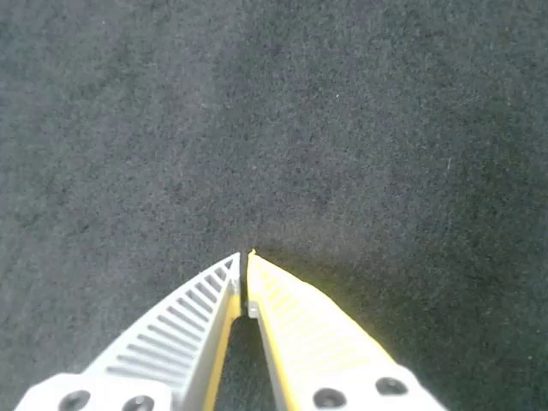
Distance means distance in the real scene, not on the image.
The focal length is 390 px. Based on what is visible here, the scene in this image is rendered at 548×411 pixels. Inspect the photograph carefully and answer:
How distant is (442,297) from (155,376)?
0.093 m

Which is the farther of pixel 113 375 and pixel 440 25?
pixel 440 25

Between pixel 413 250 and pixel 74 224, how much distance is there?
11.1 centimetres

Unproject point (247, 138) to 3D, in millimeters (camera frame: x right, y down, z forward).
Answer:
(-6, -21, 131)

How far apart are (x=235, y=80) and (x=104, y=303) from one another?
8.7cm

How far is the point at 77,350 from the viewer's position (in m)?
0.123

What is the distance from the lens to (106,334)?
12.4cm

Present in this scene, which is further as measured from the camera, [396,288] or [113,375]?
[396,288]

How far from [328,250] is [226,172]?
0.042m

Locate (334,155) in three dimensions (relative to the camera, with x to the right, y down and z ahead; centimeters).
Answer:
(2.3, -1.5, 13.1)

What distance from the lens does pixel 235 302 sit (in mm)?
113

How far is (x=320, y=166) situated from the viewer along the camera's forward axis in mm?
130

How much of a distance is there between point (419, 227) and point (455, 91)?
0.052 meters

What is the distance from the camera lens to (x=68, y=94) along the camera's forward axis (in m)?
0.136

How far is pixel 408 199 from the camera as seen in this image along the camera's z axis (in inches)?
5.10

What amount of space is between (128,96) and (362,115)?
82 millimetres

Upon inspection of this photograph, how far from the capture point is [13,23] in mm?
137

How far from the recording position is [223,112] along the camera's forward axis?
134 millimetres

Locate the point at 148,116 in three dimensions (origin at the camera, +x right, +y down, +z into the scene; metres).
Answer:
(-0.041, -0.029, 0.136)

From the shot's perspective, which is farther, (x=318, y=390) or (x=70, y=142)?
(x=70, y=142)

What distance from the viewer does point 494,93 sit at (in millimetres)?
140
